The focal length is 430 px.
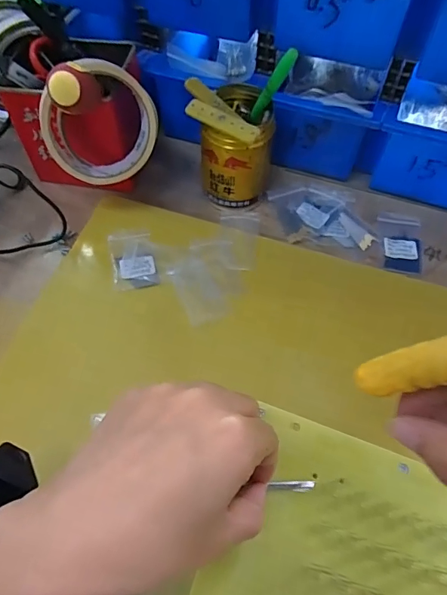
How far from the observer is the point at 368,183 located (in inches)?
17.43

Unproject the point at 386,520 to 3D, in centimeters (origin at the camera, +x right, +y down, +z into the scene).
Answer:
(9.2, 12.7, 23.7)

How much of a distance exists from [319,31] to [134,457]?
34.1 centimetres

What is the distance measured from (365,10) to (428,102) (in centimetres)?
21.1

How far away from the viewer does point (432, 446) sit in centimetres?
15.9

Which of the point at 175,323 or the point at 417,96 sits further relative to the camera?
the point at 417,96

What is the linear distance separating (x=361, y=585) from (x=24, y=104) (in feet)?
1.42

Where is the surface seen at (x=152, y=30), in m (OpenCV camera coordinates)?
(-0.068, -0.252, 0.421)

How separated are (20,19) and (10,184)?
0.14 m

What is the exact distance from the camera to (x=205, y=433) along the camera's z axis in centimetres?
16.6

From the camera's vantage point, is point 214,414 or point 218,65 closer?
point 214,414

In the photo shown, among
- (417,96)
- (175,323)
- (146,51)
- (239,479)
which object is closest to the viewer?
(239,479)

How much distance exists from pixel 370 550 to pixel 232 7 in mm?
396

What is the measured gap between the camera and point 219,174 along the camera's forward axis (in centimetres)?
38.8

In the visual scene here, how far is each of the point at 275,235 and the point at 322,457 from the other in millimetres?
219

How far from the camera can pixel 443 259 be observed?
0.40 metres

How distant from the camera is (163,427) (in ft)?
0.56

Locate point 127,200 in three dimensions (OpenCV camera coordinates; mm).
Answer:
(-95, -94, 423)

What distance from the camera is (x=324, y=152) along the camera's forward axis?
429mm

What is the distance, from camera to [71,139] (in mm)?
367

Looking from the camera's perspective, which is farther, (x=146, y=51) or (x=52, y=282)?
(x=146, y=51)

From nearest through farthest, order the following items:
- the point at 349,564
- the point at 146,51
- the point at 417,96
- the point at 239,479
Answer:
the point at 239,479 → the point at 349,564 → the point at 146,51 → the point at 417,96

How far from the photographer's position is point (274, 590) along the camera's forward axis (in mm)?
209
